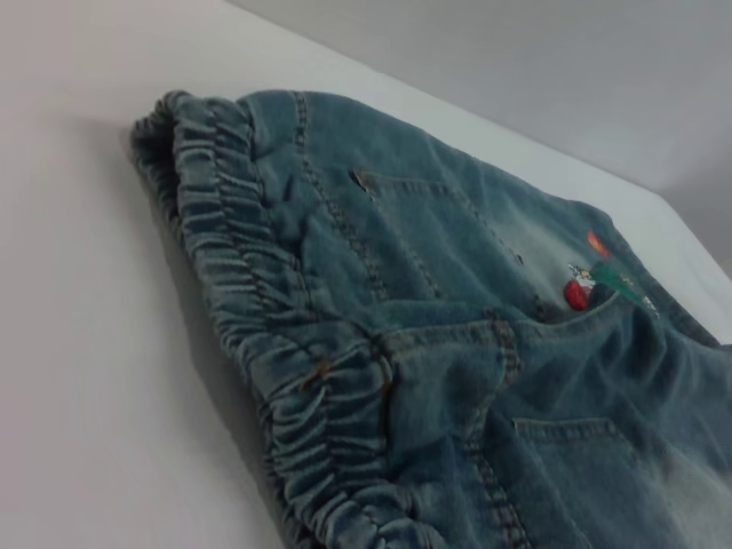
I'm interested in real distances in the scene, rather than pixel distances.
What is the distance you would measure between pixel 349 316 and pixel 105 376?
103 millimetres

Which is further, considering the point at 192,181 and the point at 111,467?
the point at 192,181

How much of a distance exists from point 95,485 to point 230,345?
2.72 inches

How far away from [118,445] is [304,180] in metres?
0.178

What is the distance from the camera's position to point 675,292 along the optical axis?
68.5cm

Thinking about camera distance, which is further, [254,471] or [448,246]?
[448,246]

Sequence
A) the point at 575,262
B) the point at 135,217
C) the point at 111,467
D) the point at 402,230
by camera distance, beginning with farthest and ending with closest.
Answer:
the point at 575,262 > the point at 402,230 > the point at 135,217 > the point at 111,467

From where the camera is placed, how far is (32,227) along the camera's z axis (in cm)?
23.8

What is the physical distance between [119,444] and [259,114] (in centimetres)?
18.6

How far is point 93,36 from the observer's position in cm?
32.8

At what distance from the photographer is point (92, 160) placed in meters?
0.277

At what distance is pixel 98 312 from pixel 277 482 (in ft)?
0.268

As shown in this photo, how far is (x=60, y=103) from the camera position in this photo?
285 millimetres

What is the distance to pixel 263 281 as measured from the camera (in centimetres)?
27.4

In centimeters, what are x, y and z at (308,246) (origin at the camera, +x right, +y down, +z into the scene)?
(-2.3, -1.5, 30.9)

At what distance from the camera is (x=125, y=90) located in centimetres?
31.8

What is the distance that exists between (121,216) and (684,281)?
62.7 centimetres

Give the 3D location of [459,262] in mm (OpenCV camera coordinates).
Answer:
(56, -10, 398)

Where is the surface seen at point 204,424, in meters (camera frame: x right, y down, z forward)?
(-0.051, 0.048, 0.230)

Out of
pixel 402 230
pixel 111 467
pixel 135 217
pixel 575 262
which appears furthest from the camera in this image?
pixel 575 262

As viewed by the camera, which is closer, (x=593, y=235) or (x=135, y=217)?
(x=135, y=217)

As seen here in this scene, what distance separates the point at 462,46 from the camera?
1.762 feet

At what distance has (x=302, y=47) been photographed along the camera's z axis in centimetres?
47.3
